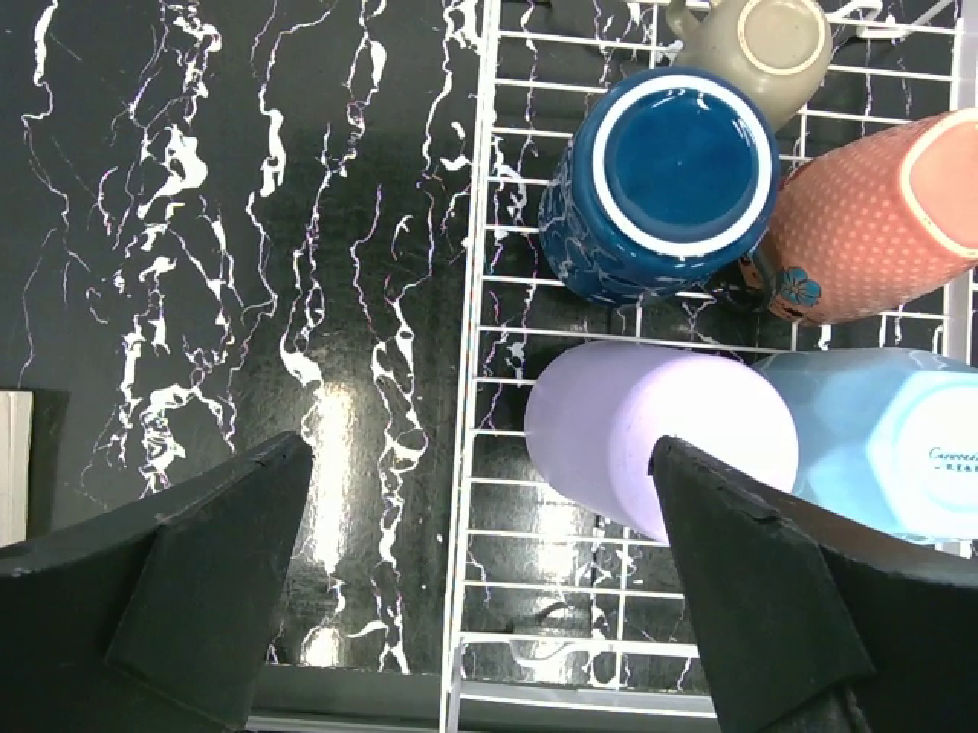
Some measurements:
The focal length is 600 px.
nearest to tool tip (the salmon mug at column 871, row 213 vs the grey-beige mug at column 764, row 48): The salmon mug.
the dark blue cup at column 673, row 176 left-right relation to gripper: Right.
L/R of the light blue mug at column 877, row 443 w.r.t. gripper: Right.
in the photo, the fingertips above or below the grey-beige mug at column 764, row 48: Below.
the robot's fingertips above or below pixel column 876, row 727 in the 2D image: Above.
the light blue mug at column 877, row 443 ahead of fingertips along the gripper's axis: 3 cm.
